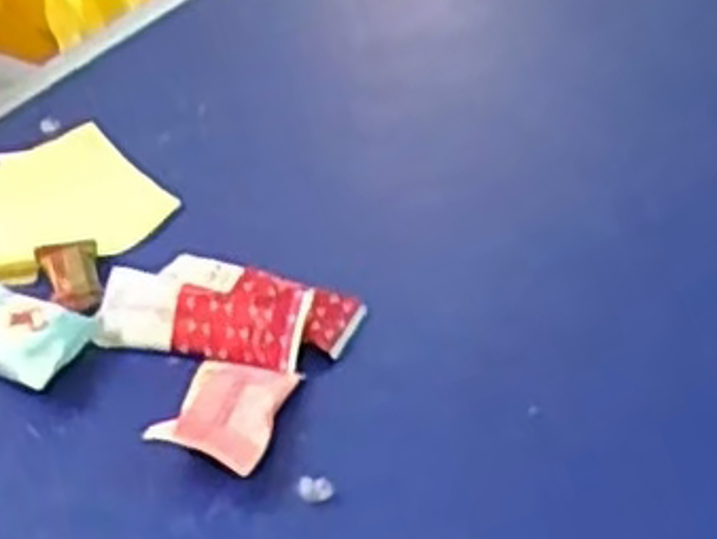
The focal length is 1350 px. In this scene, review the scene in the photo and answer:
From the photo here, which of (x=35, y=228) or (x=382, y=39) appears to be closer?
(x=35, y=228)

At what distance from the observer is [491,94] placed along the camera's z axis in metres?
0.735

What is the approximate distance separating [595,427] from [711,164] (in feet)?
0.677

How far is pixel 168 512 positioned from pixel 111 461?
0.034 metres

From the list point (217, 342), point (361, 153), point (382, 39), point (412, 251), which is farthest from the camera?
point (382, 39)

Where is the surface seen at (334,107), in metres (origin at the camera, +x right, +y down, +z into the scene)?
(-0.013, -0.087, 0.723)

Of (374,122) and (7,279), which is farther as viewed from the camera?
(374,122)

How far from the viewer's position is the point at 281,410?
525 millimetres

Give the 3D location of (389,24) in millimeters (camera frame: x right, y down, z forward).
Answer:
(18, -147, 809)

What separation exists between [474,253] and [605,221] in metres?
0.071

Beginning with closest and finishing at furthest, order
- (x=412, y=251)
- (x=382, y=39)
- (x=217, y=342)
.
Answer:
(x=217, y=342), (x=412, y=251), (x=382, y=39)

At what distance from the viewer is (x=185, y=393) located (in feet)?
1.734

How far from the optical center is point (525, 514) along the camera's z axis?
1.618ft

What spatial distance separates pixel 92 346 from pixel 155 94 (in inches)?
7.95

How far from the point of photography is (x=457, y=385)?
21.74 inches

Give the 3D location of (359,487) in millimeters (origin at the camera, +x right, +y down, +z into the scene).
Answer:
(0, 81, 503)

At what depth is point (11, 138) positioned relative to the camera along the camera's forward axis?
0.687m

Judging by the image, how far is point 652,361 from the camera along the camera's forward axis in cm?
55.5

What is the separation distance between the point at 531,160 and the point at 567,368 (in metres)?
0.154

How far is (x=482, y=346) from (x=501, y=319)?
17 millimetres

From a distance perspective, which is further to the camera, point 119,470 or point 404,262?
point 404,262

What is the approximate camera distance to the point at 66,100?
0.716 m

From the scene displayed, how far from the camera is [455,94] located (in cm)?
73.8
